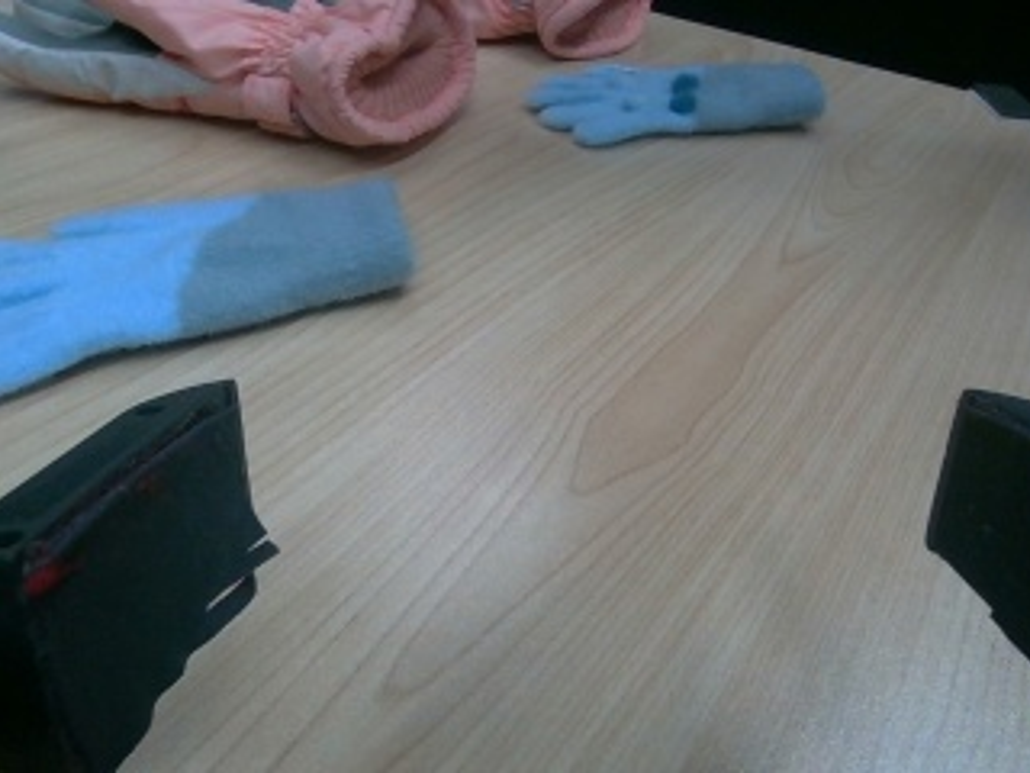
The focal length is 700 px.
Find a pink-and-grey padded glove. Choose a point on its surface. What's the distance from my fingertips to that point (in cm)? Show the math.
Where the fingertips would meet: pixel (584, 433), depth ≈ 11.4 cm
Pink-and-grey padded glove: pixel (346, 72), depth ≈ 24.3 cm
Ahead = object depth - fingertip depth = 24.3 - 11.4 = 12.9 cm
Right of the fingertips ≈ -7.2 cm
Down from the fingertips ≈ -11.7 cm
Straight-line distance = √(ahead² + right² + down²) = √(12.9² + (-7.2)² + (-11.7)²) = 18.8 cm
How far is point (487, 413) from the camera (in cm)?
17.6
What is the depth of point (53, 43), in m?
0.289
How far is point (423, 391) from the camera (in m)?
0.181
